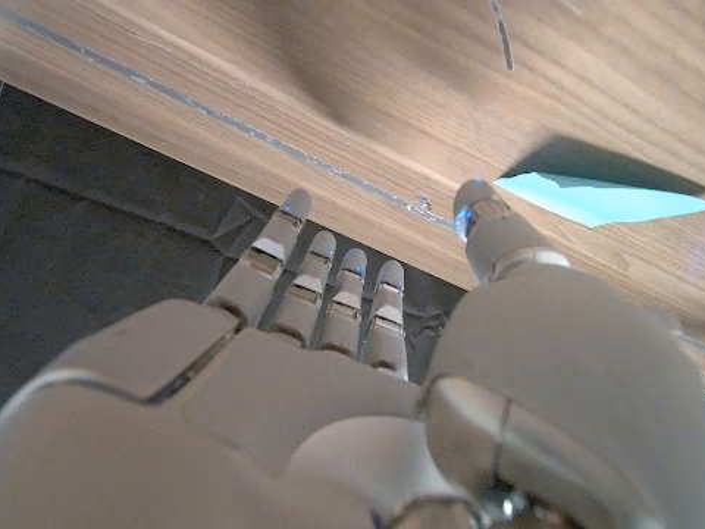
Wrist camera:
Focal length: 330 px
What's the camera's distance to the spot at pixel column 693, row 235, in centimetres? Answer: 19.2 cm
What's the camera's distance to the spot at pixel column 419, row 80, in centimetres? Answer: 16.0 cm
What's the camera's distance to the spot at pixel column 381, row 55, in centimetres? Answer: 15.5 cm
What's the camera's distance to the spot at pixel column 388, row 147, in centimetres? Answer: 23.1 cm
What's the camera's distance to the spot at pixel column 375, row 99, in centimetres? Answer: 18.6 cm
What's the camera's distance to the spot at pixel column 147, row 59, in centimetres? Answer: 24.4 cm
